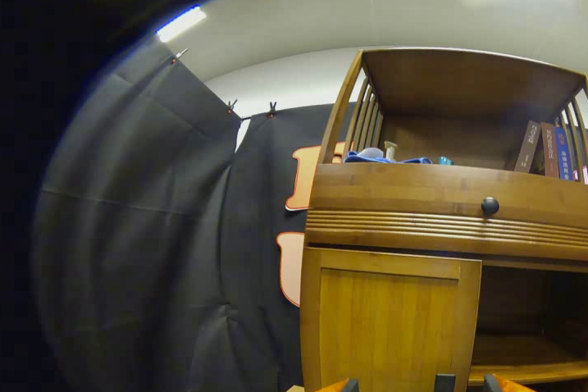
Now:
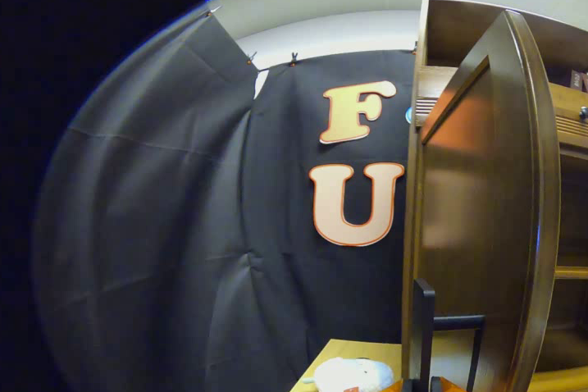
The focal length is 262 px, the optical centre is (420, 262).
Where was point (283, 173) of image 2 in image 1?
[257, 233]
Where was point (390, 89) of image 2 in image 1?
hidden
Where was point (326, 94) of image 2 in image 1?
[295, 155]
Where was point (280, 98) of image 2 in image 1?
[258, 154]
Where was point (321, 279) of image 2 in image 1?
[287, 332]
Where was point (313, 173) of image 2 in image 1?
[280, 239]
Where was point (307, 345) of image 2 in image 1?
[279, 385]
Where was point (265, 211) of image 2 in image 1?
[240, 268]
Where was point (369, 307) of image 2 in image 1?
hidden
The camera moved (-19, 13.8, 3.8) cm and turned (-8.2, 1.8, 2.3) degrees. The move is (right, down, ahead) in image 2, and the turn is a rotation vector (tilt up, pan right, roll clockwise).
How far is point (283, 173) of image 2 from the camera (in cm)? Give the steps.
In image 1: (257, 233)
Lens distortion: too large to triangulate
Depth ~ 84.8 cm
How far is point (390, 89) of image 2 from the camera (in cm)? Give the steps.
In image 1: hidden, so can't triangulate
Depth ~ 79.6 cm
